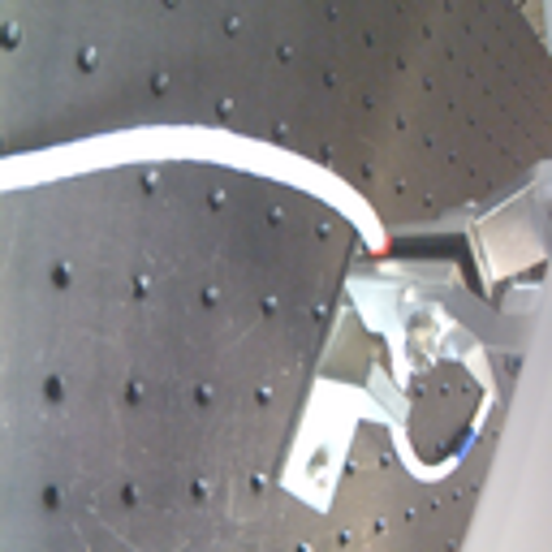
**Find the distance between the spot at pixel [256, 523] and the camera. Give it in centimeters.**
15.6 centimeters from the camera.

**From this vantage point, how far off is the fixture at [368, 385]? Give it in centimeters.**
It's 15.2 centimeters away.

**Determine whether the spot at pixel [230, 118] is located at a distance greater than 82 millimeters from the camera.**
yes

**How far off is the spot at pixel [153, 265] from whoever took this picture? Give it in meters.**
That's 0.134 meters.

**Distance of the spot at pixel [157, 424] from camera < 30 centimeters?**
yes

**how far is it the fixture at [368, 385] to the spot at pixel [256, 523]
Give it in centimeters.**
They're about 5.6 centimeters apart.

